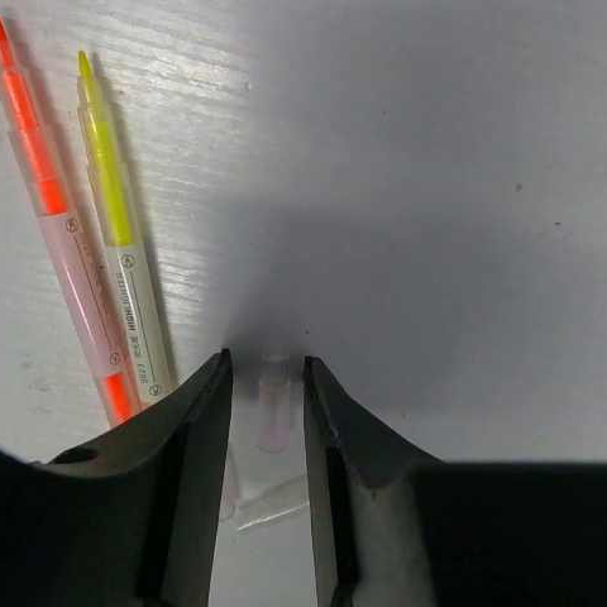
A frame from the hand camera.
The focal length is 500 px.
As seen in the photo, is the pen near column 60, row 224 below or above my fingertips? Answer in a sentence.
The pen near column 60, row 224 appears above the fingertips in the photo.
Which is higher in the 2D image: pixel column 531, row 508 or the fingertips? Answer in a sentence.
In the 2D image, the fingertips appear higher than pixel column 531, row 508.
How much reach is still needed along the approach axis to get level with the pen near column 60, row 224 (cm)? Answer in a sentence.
For the fingertips to be even with the pen near column 60, row 224, the arm must advance 1.7 centimetres.
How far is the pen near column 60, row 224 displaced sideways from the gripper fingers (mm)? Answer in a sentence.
Laterally, the pen near column 60, row 224 lies away from the gripper tips by 54 millimetres left.
